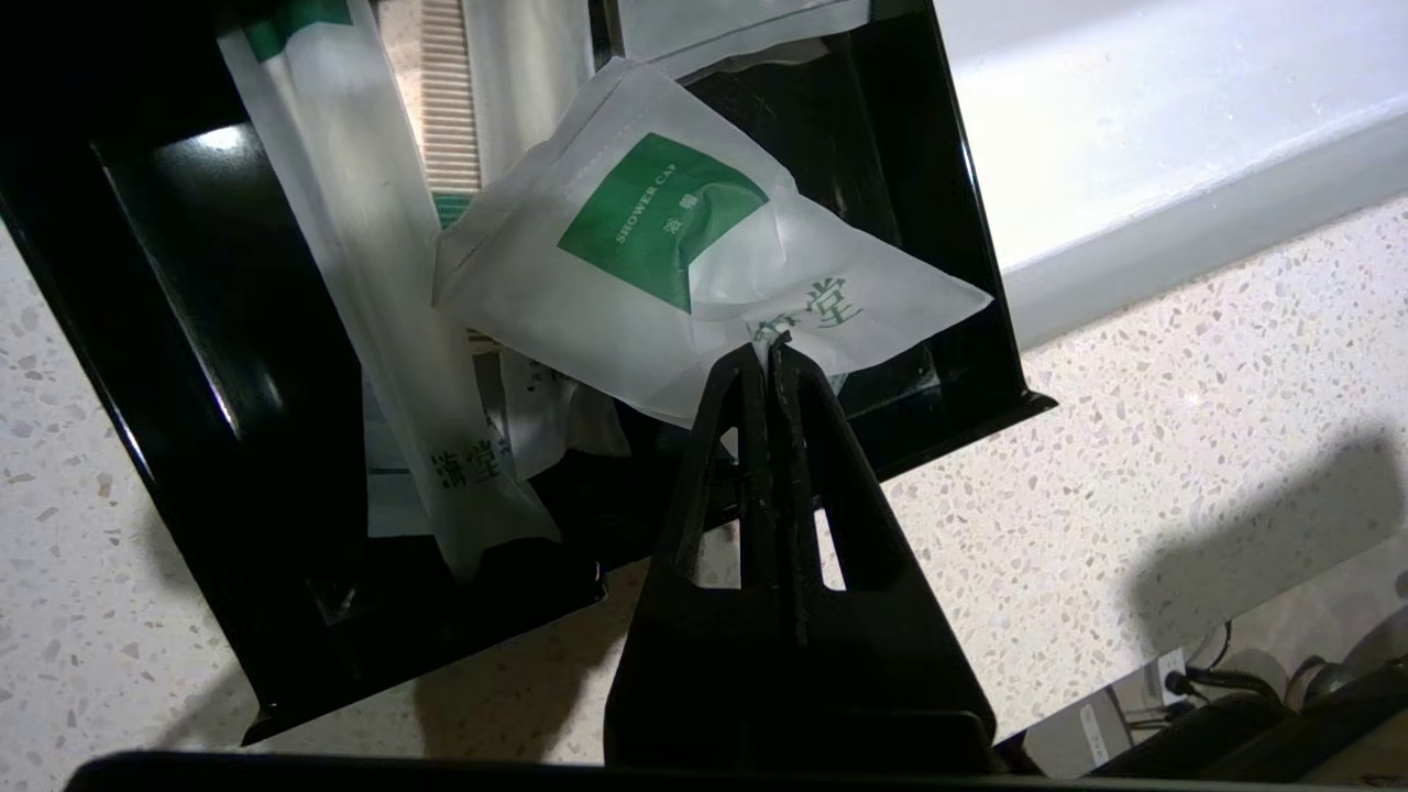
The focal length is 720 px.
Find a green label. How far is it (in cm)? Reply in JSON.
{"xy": [672, 199], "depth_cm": 15.7}
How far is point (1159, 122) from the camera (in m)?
0.27
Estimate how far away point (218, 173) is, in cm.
19.0
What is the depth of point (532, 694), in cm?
21.8
